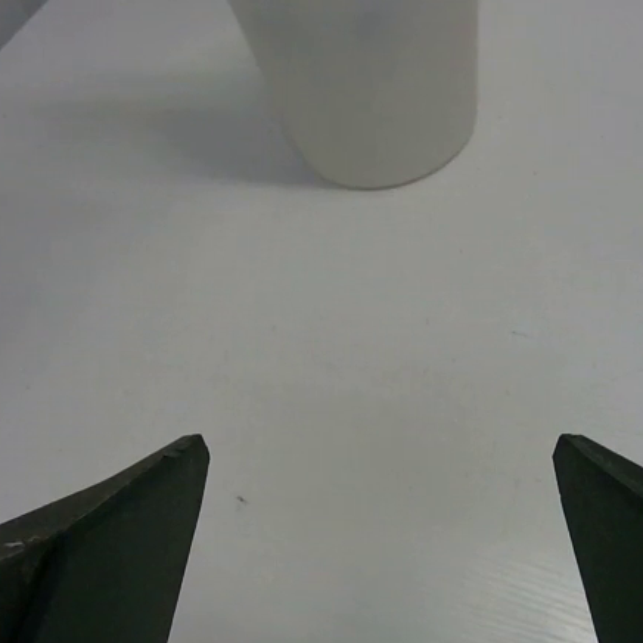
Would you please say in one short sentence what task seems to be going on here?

The open gripper seems to be moving towards a pale, rounded object, perhaps to pick it up.

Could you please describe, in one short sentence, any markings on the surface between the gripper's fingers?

The surface has a few small dark specks and faint marks on it.

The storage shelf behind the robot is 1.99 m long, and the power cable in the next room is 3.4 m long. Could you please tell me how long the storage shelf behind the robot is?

1.99 m

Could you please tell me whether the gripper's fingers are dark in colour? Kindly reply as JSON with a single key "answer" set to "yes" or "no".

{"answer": "yes"}

Estimate how much forward motion is left before the fingertips draw level with the spot located at (x=365, y=89). Answer in a sentence.

The approach depth from the fingertips to the spot located at (x=365, y=89) is about 0.313 m.

